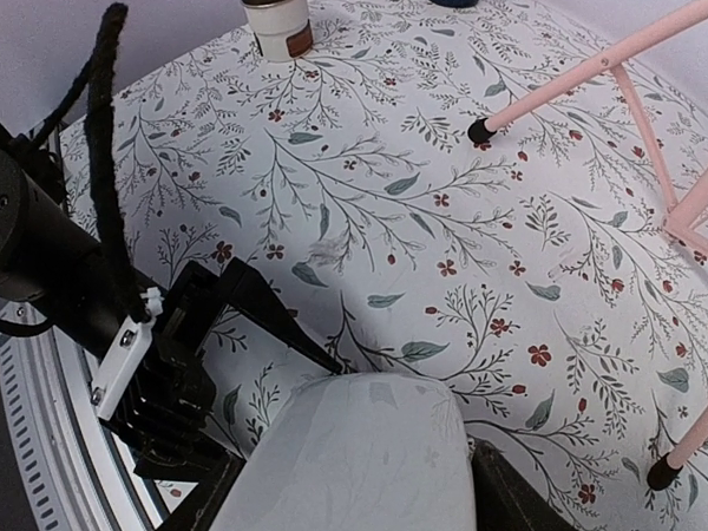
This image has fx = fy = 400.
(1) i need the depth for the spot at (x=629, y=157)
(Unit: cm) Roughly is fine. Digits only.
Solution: 33
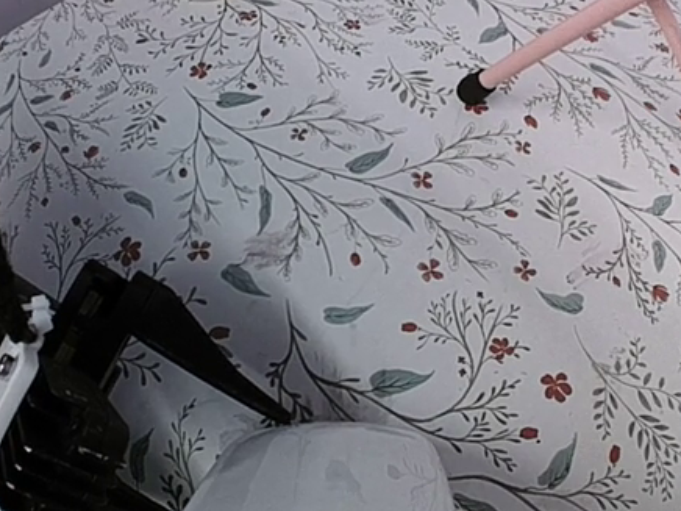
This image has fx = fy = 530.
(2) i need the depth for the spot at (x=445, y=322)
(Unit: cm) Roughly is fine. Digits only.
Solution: 28
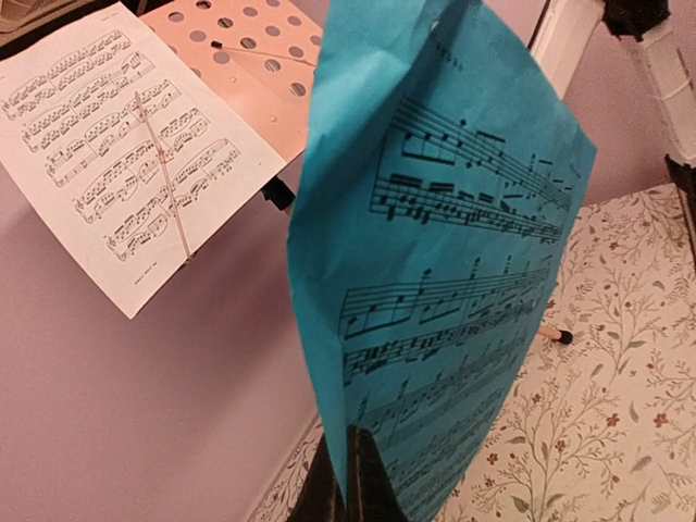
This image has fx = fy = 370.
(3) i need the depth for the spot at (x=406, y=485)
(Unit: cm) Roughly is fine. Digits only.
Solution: 13
